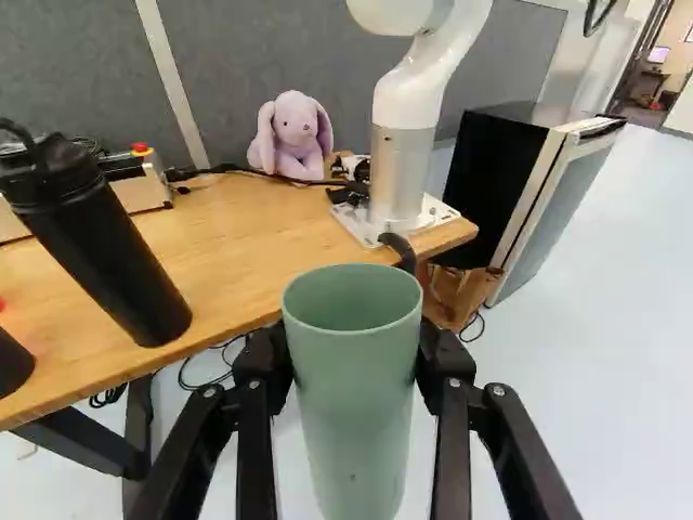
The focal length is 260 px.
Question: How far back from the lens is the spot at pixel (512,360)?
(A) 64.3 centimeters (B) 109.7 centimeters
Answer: B

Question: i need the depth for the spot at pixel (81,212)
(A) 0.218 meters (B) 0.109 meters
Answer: A

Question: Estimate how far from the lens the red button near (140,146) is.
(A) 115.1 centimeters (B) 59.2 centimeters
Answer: B

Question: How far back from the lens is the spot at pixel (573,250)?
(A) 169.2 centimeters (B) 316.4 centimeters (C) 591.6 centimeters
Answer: A

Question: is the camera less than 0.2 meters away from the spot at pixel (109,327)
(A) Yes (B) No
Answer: B

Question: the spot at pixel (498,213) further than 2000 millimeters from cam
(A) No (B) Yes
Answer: A

